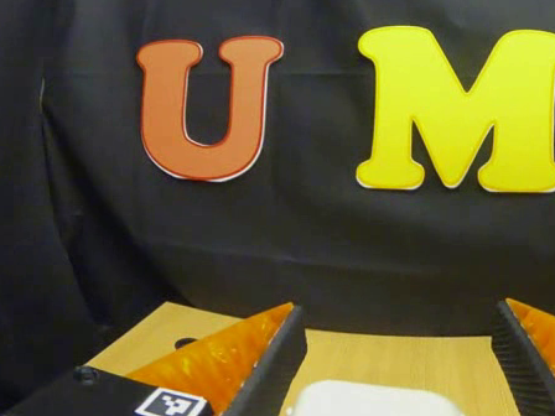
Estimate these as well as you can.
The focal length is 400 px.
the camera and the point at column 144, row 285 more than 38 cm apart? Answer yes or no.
yes
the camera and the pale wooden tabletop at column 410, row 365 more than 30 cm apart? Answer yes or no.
yes
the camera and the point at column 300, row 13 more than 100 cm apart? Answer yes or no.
no
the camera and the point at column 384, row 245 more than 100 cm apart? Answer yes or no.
no
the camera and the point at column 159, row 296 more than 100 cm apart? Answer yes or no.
no
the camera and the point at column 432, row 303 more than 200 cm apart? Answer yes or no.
no
